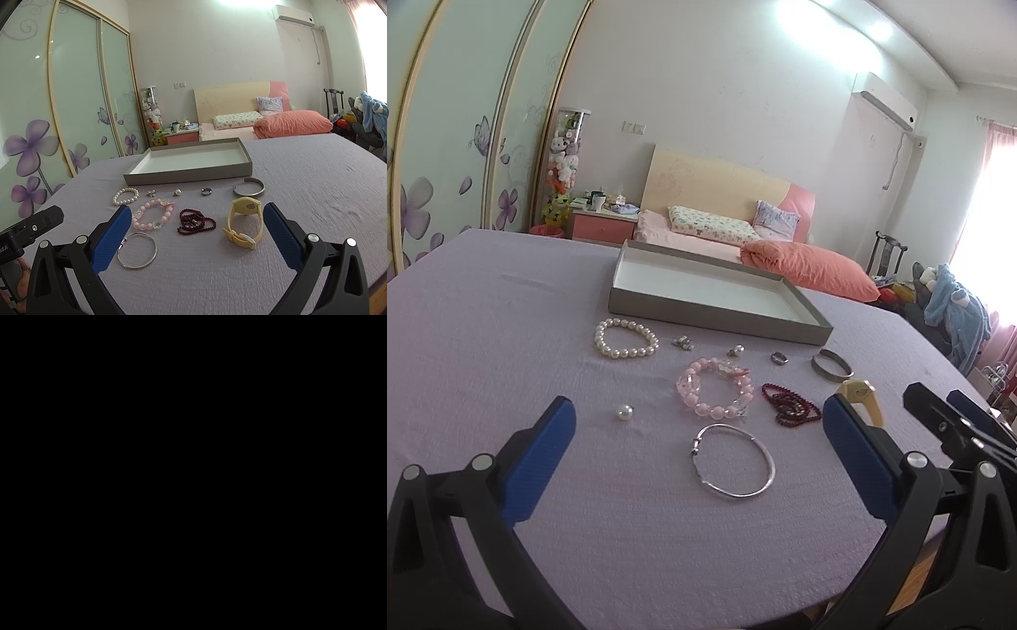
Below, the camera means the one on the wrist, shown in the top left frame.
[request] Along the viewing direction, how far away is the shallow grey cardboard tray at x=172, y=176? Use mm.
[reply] 363
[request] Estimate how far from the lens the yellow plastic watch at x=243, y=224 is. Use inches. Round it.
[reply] 9
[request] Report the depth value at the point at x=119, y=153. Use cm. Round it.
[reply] 169
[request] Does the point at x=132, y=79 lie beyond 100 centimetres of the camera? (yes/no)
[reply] Yes.
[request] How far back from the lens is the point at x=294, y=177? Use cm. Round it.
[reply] 30
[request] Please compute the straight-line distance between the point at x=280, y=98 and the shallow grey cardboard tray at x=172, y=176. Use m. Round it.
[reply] 2.35
